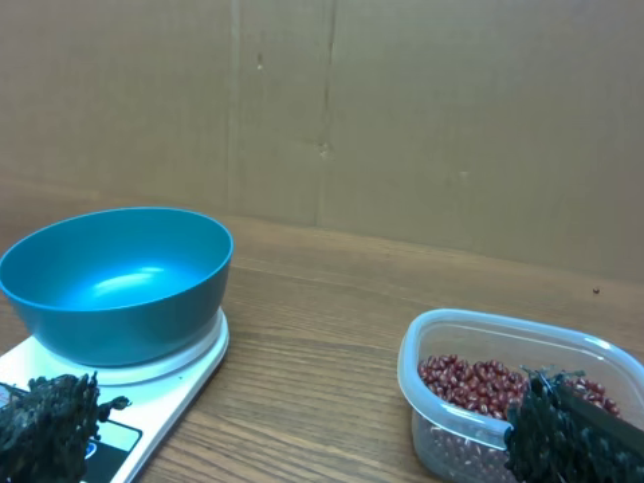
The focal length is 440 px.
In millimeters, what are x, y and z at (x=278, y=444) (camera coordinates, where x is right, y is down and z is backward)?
(-31, 143, -305)

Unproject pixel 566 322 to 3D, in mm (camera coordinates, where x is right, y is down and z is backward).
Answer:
(265, 88, -475)

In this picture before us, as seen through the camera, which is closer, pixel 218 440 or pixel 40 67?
pixel 218 440

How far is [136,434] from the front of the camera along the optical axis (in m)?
0.28

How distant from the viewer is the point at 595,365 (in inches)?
12.52

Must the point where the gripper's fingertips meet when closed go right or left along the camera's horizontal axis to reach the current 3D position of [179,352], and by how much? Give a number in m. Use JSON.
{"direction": "left", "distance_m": 0.104}

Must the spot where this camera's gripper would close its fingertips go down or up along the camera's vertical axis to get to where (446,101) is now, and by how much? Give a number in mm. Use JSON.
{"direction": "up", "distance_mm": 211}

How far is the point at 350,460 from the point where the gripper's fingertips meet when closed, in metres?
0.23

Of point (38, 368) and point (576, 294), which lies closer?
point (38, 368)

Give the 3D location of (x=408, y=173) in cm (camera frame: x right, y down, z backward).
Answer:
(11.8, -9.2, -59.6)

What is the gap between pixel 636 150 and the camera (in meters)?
0.52

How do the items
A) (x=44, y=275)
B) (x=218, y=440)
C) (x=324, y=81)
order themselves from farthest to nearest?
(x=324, y=81), (x=44, y=275), (x=218, y=440)

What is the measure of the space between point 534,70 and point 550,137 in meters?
0.08

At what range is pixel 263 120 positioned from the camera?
0.62 metres

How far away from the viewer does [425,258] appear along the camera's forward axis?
0.59 m

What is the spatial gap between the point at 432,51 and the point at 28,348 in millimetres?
524

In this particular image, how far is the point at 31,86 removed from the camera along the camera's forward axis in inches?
27.45

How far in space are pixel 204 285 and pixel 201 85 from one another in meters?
0.42

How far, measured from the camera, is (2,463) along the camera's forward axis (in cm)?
6.5

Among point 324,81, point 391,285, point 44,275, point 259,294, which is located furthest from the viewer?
point 324,81

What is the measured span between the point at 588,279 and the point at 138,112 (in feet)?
2.24

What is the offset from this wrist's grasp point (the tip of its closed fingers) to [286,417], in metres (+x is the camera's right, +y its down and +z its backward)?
(-0.024, 0.098, -0.232)

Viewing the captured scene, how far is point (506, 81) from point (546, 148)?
0.318 ft

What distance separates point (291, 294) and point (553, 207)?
35.6 cm

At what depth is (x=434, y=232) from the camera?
2.025 feet

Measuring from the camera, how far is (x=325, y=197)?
0.64 meters
